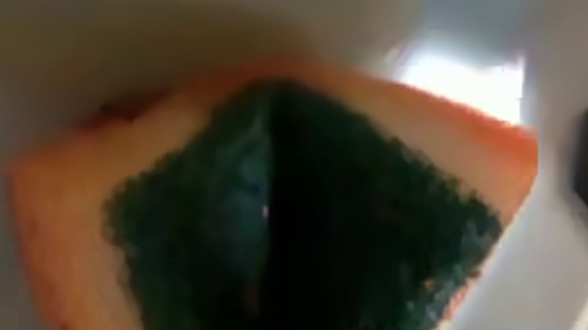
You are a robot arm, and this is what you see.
Taking 6 in as the threshold, is the folded sponge at (292,240) beyond it from the camera? Return JSON. -> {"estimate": false}
How far is pixel (425,76) from the folded sponge at (292,240) in inches? Return JSON. -> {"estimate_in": 1.7}
How far off is pixel (584,73) from whoever took this picture in inches? Return JSON. -> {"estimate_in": 4.0}
depth from camera for pixel (425,76)
[inches] Return JSON. -> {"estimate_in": 3.9}
Find the distance between pixel (584,73) and pixel (12,137). [inches] Return JSON. -> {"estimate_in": 2.9}
Range to pixel (183,326) in inches? Return JSON. -> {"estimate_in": 2.5}
what is distance of pixel (103,208) to the camera
[inches] Return JSON. -> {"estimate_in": 2.5}
What's the range from the camera to pixel (105,121) in inches? Return JSON. -> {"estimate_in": 2.9}
